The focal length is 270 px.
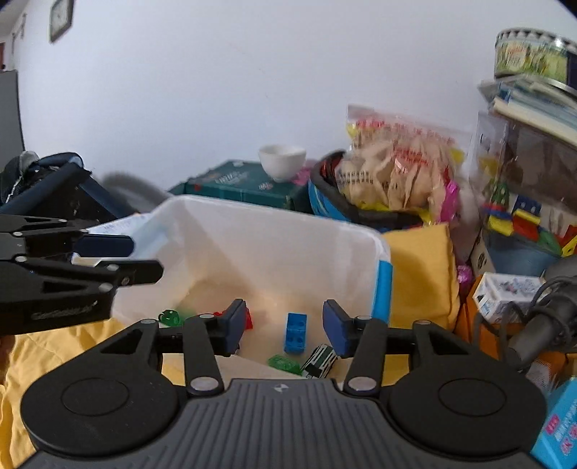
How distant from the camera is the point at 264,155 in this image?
53.0 centimetres

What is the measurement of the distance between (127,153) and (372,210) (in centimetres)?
90.4

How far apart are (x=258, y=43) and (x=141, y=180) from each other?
26.13 inches

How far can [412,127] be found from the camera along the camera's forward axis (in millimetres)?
466

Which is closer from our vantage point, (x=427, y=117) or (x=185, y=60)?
(x=427, y=117)

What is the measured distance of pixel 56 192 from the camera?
19.37 inches

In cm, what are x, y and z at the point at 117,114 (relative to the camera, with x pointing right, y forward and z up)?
(-62.3, 76.7, 47.7)

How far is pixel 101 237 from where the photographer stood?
0.577 ft

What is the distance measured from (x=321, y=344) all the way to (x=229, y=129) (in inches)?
23.45

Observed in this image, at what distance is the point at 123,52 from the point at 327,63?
0.699 m

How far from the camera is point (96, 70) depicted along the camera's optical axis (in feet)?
2.247

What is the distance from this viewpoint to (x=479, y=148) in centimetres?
41.0

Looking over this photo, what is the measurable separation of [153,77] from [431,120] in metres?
0.786

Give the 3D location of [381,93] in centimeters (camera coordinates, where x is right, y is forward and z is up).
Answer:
(20.7, 49.1, 32.4)

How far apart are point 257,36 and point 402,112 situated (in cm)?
38.7

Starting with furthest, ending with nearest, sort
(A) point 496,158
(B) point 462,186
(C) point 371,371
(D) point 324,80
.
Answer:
(D) point 324,80 → (B) point 462,186 → (A) point 496,158 → (C) point 371,371

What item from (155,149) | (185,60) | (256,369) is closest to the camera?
(256,369)

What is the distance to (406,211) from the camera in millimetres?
427

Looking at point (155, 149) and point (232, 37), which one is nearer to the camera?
point (232, 37)

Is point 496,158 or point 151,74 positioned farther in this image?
point 151,74

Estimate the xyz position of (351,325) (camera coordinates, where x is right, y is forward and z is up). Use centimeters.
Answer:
(2.6, 10.2, -3.3)

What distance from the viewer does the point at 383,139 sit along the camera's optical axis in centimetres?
45.3

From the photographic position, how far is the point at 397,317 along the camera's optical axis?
0.319 meters
